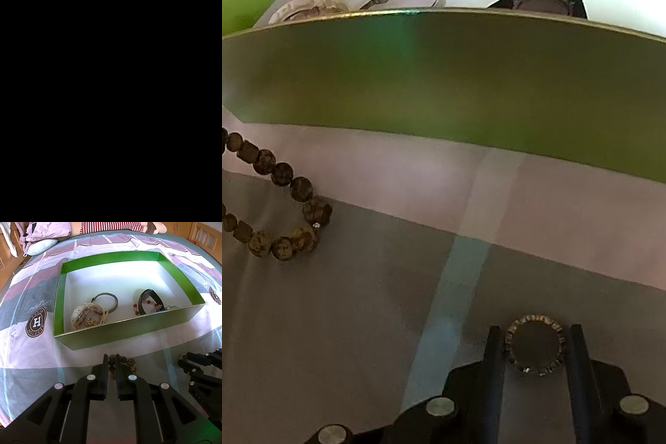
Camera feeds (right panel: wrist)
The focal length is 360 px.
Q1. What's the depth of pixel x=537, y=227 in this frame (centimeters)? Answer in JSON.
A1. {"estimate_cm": 13.6}

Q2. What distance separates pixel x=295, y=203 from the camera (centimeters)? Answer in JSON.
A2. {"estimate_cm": 16.9}

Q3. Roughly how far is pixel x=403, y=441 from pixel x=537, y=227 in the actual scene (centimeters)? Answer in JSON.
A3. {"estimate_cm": 9.4}

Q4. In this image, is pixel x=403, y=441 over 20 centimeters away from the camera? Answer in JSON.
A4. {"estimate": false}

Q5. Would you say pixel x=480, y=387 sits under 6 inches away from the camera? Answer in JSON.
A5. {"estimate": true}

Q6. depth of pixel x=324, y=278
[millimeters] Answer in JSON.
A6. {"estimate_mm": 150}

